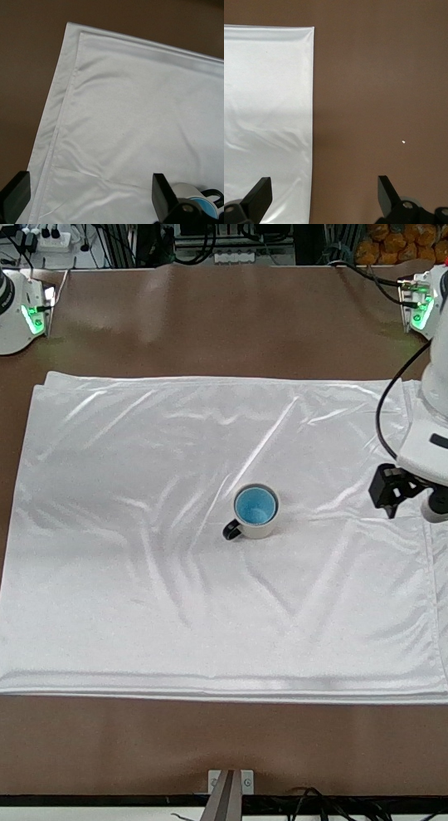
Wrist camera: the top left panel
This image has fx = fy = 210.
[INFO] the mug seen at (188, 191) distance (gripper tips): 37.3 centimeters
